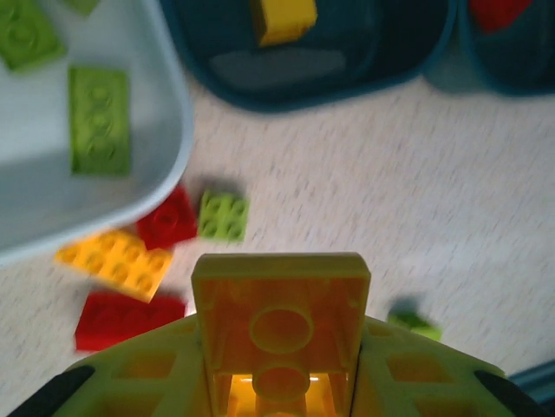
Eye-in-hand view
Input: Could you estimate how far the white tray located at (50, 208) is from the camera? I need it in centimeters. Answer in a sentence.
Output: Along the camera's viewing axis, the white tray located at (50, 208) is 21.2 cm out.
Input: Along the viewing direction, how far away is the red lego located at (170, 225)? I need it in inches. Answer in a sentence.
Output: The distance from the camera to the red lego located at (170, 225) is 7.7 in.
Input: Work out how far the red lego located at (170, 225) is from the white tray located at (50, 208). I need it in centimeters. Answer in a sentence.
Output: Between the red lego located at (170, 225) and the white tray located at (50, 208), the distance is 8.3 cm.
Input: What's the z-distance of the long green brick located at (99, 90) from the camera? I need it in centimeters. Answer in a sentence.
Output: From where the picture was taken, the long green brick located at (99, 90) is about 19.9 cm away.
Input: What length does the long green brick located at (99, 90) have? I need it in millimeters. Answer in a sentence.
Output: The length of the long green brick located at (99, 90) is about 63 mm.
